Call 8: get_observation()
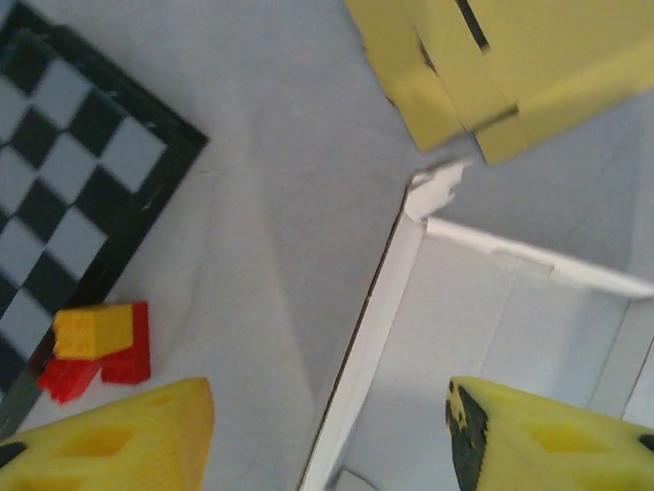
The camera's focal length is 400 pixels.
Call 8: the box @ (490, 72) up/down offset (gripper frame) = up: 6.0 cm
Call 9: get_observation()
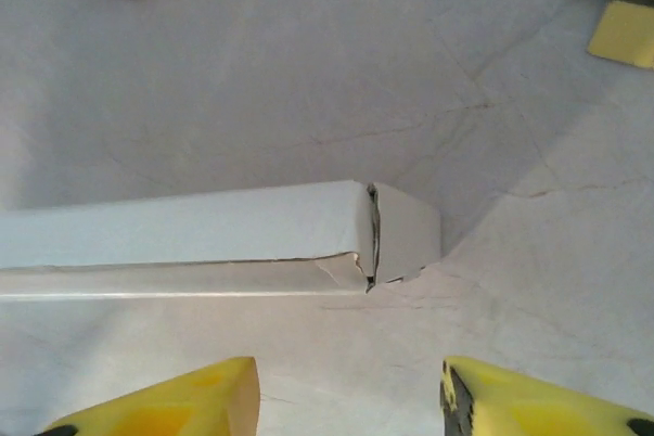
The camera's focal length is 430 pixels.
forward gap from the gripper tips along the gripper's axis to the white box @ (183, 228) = 3.7 cm
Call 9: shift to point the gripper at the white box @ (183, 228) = left: 4.6 cm, up: 1.8 cm
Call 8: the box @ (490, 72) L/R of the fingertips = right
